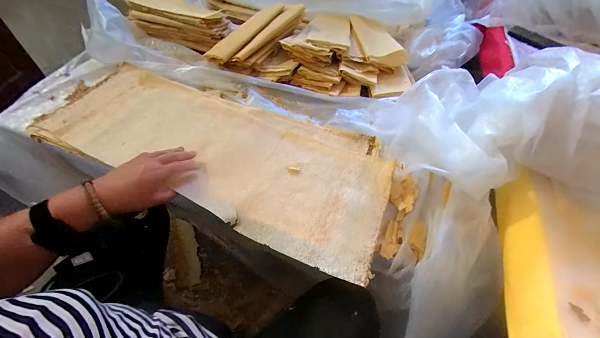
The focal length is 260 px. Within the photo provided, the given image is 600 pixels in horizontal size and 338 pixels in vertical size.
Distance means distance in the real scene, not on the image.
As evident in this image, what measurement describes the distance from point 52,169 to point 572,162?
1.069m

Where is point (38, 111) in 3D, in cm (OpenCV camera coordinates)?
(-59.7, -13.1, 59.7)

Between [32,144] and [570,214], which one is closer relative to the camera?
[570,214]

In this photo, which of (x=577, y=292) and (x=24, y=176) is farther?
(x=24, y=176)

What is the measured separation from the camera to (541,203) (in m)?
0.418

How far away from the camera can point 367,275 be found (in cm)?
40.6

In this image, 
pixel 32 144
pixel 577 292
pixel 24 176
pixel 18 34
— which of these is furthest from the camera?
pixel 18 34

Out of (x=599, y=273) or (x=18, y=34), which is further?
(x=18, y=34)

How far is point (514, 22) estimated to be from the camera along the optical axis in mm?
849

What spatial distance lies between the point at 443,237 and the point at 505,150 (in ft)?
0.588

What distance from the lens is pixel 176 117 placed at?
0.598 metres

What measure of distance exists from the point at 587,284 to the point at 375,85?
1.802 feet

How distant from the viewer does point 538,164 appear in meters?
0.426

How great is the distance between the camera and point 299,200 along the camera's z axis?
505 mm

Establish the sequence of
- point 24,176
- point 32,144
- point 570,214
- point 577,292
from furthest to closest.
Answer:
point 24,176
point 32,144
point 570,214
point 577,292

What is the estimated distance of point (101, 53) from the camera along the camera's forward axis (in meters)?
0.722

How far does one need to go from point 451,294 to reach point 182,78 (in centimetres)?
75.5

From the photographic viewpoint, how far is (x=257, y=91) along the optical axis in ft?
2.250

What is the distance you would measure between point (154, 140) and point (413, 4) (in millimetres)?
849

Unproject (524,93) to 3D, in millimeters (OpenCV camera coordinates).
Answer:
(344, -116, 401)

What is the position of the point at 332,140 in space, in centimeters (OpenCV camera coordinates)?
(7.4, -6.5, 60.0)

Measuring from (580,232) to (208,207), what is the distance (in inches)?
23.20

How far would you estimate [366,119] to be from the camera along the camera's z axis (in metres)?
0.623
